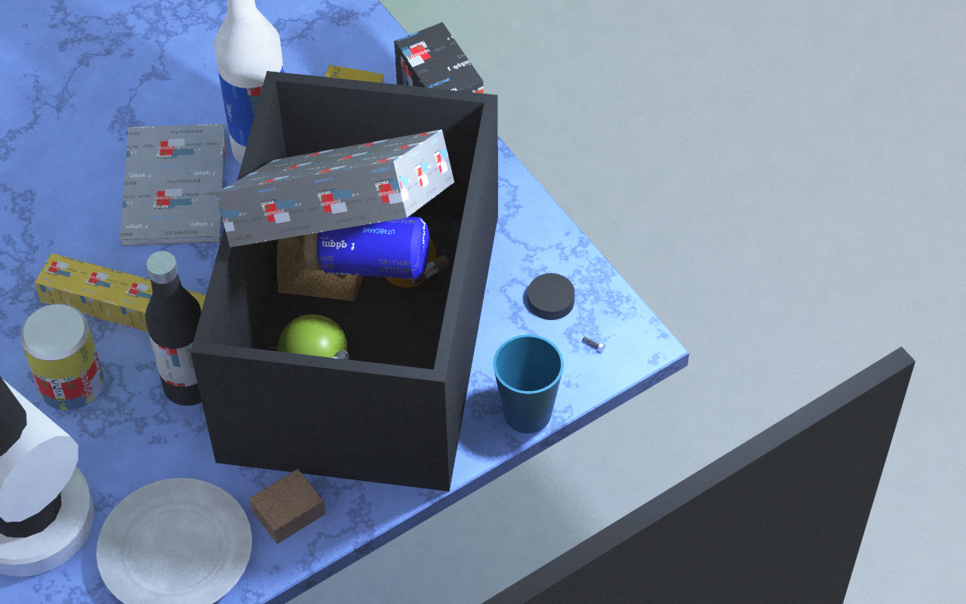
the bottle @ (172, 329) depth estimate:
2.17 m.
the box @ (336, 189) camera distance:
2.06 m.
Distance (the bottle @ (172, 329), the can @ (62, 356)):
0.13 m.
